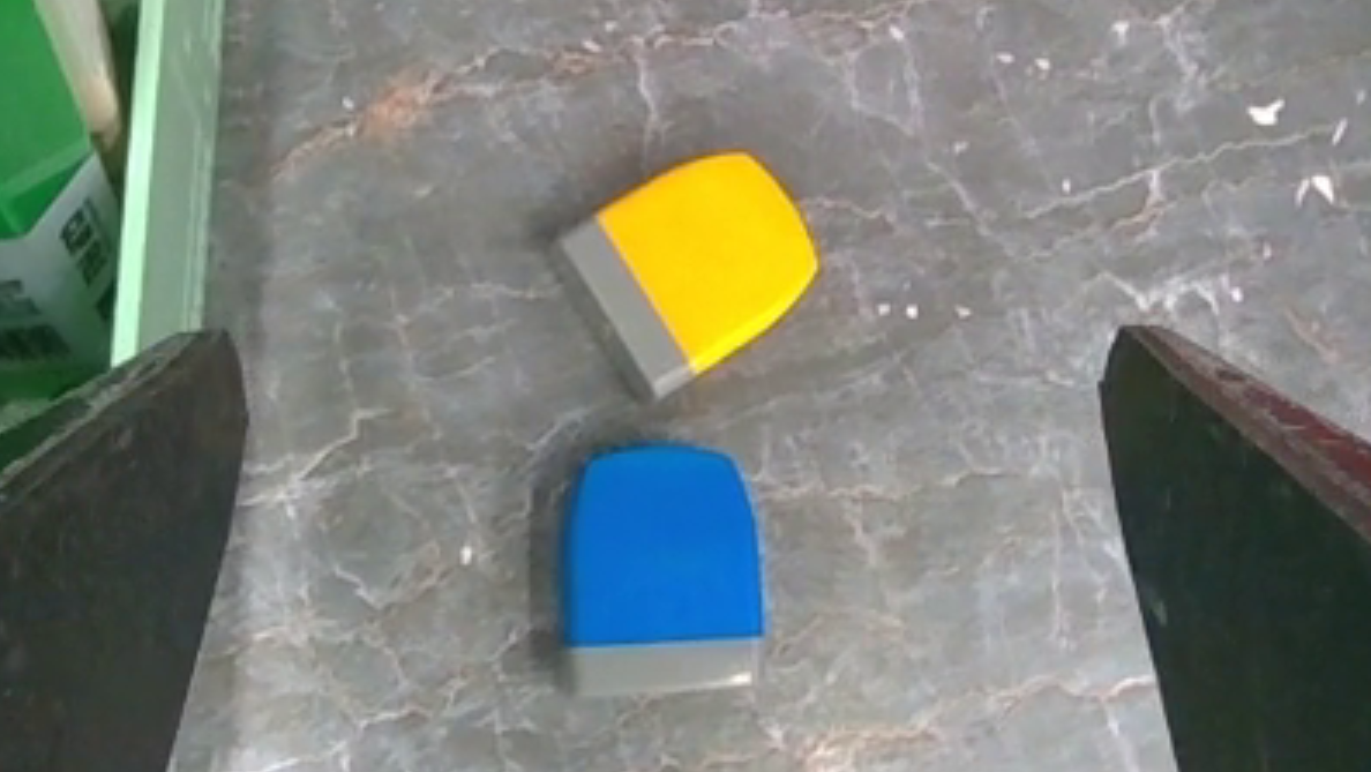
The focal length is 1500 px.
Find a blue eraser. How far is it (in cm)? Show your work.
Location: (662, 531)
Opposite edges: (650, 449), (668, 690)
Size in pixels = √((668 - 650)² + (690 - 449)²) = 242 px
Physical size ≈ 5.1 cm
Distance = focal length × physical size / size in pixels = 1500 × 5.1 / 242 = 31.6 cm
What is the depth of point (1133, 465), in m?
0.141
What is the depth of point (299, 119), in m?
0.351
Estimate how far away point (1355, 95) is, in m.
0.413
